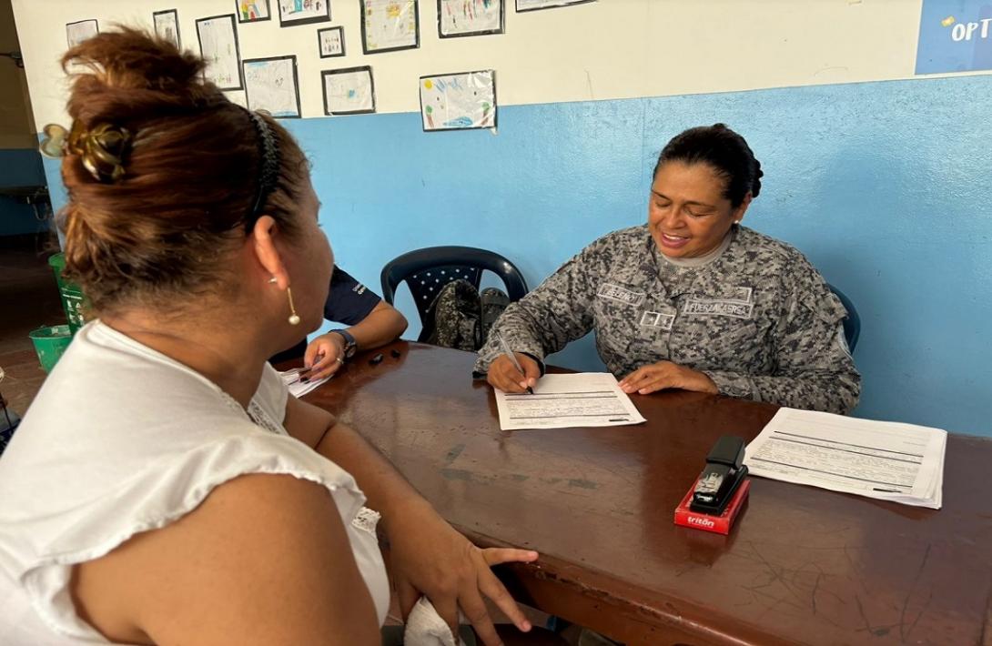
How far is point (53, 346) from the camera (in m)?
3.559
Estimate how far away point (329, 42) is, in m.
3.057
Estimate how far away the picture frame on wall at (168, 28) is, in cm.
356.4
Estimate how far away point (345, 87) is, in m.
3.107
